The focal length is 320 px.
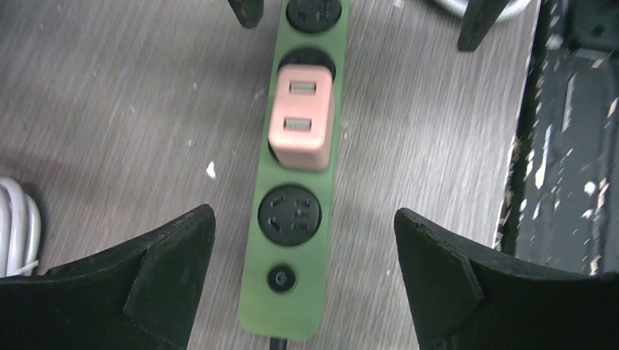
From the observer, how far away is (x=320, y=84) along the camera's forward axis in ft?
0.468

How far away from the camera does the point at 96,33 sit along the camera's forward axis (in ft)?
0.837

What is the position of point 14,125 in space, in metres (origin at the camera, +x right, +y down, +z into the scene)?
(-0.231, -0.040, 0.245)

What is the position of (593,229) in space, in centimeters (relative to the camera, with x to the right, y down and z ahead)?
(17.1, 3.1, 18.7)

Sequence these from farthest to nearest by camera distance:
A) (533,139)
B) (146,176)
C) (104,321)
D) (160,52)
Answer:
(160,52), (146,176), (533,139), (104,321)

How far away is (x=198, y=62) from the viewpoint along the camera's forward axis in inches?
9.45

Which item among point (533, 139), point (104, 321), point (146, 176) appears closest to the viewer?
point (104, 321)

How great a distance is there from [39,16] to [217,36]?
16.1cm

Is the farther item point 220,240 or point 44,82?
point 44,82

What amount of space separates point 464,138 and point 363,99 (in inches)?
2.83

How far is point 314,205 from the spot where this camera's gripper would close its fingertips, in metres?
0.028

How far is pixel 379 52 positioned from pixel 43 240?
27.6 centimetres

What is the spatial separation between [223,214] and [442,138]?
15.6cm

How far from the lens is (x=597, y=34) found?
0.207 metres

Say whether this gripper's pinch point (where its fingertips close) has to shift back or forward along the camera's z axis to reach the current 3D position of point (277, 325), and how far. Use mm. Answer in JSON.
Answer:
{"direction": "forward", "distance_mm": 19}

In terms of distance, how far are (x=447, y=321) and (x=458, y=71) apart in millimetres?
182

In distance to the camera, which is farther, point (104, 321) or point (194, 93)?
point (194, 93)

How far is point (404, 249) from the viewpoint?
5.25 inches

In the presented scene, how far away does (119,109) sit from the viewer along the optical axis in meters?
0.239

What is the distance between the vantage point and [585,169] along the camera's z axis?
0.195 m

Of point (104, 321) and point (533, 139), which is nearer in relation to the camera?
point (104, 321)

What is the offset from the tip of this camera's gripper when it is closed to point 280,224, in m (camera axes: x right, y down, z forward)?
(-0.014, 0.009, 0.028)

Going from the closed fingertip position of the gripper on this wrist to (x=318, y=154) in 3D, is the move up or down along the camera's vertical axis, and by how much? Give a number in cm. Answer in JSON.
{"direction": "up", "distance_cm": 2.8}

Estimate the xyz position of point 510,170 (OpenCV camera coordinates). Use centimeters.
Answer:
(13.0, -0.4, 20.1)

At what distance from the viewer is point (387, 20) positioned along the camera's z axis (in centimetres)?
23.1

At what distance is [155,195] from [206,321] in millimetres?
92

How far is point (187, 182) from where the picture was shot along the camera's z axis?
0.221 meters
